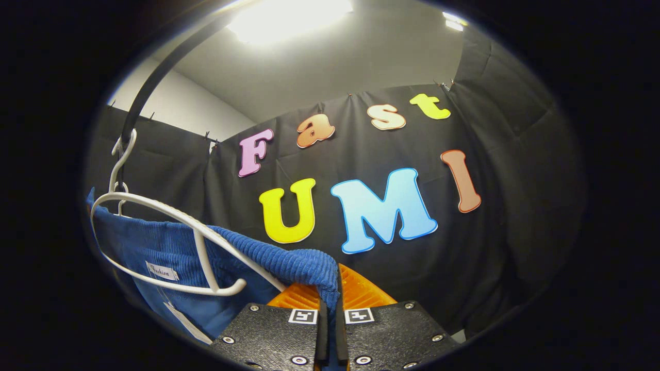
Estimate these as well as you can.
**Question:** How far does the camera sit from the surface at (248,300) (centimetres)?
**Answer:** 12.4 cm

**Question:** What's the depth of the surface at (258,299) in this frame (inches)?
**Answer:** 4.9 in

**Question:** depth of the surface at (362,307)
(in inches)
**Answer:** 2.8 in

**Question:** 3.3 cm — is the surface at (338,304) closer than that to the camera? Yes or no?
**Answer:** no

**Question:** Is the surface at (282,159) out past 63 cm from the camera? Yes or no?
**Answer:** yes

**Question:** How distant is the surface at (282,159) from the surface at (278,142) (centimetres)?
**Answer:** 15.2 cm

